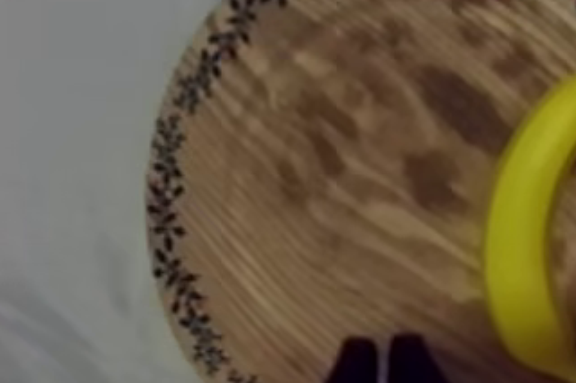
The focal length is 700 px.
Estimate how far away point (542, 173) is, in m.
0.299
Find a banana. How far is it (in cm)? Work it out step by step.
Pixel: (517, 232)
Edges: (540, 371), (561, 84)
Size in the image = √((561 - 540)² + (371 - 84)²) = 288 px
Actual size ≈ 13.2 cm
Distance = focal length × actual size / size in the image = 700 × 13.2 / 288 = 32.1 cm
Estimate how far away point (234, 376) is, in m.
0.377
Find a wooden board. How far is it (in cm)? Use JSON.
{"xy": [299, 135], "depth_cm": 37.8}
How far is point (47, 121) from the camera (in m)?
0.445
